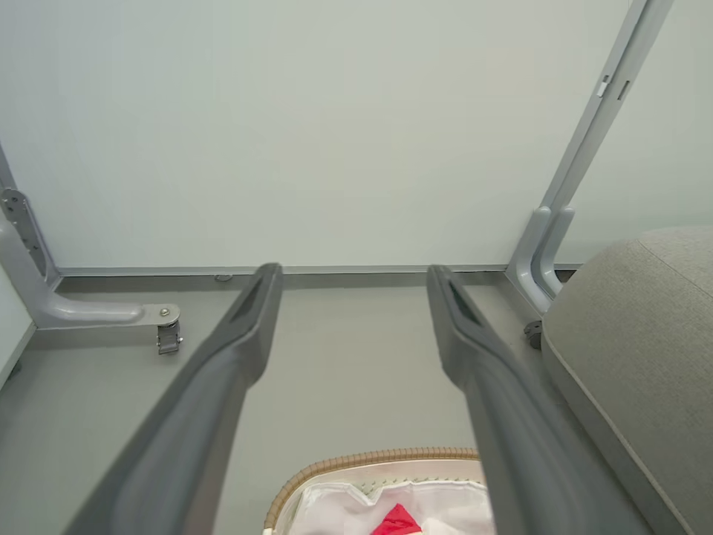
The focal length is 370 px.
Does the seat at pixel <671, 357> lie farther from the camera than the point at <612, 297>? nope
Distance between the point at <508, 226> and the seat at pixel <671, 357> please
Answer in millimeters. 408
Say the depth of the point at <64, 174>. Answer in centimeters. 52.4
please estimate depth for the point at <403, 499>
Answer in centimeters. 42.5
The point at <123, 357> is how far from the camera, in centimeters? 59.8
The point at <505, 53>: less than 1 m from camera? yep
